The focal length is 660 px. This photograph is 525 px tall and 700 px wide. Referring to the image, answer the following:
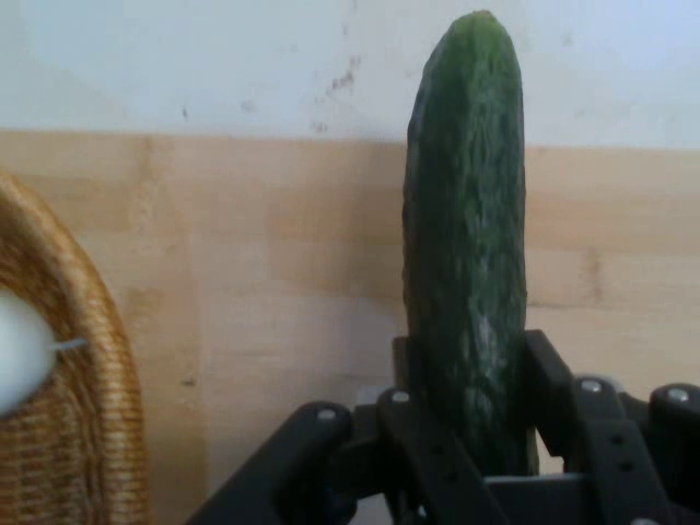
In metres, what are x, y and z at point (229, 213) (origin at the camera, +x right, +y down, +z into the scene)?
(-0.050, -0.020, 0.272)

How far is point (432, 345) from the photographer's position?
16.1 cm

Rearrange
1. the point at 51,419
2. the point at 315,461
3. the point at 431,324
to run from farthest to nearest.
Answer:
the point at 51,419, the point at 431,324, the point at 315,461

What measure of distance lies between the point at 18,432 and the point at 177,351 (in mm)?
62

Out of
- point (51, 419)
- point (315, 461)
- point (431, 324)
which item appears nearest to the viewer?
point (315, 461)

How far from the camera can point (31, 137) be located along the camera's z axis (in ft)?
0.92

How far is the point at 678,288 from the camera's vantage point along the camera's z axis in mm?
264

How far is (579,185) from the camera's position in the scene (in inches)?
10.82

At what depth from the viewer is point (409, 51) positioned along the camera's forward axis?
291mm

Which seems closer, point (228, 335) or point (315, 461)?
point (315, 461)

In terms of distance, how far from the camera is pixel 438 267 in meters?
0.17

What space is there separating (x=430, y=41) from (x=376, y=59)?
25mm

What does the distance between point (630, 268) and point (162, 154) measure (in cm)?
19.7

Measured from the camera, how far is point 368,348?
0.26 m

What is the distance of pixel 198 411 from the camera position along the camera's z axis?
0.835ft

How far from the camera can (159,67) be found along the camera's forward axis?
11.56 inches

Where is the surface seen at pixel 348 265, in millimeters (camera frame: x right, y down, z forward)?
(-1, 1, 267)

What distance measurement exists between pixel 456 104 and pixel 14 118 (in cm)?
20.8

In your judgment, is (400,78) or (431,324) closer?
(431,324)

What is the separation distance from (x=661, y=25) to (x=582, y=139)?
0.07m

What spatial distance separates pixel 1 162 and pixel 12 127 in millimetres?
18

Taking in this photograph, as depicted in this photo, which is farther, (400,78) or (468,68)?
(400,78)

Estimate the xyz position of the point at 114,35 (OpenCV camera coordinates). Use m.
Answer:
(-0.106, -0.101, 0.298)
